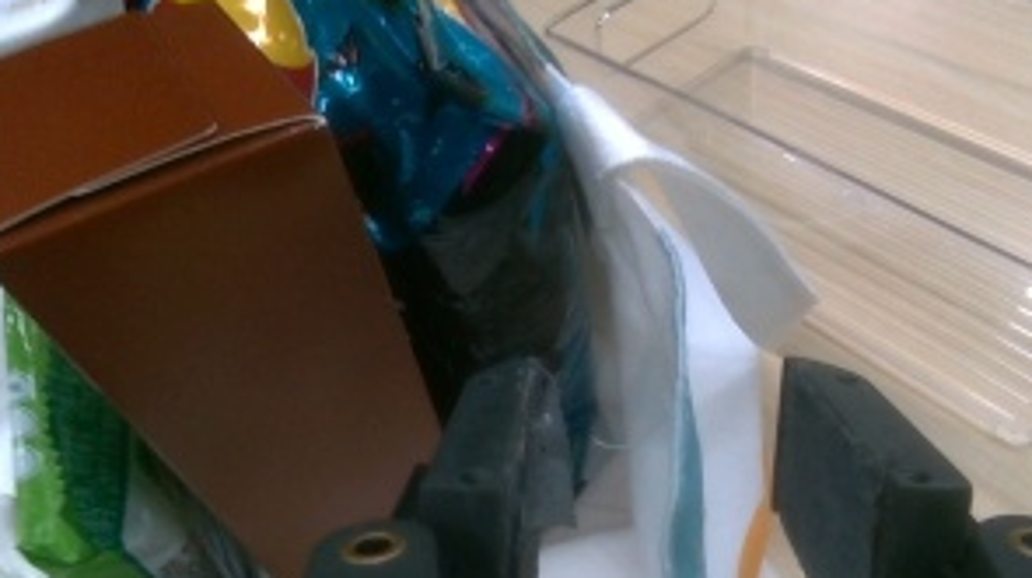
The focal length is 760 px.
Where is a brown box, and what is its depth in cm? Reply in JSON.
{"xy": [166, 225], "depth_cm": 11.4}
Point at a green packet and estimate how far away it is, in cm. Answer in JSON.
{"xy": [124, 537], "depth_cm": 16.4}
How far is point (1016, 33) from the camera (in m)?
0.437
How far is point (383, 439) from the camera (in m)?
0.169
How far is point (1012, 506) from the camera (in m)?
0.261
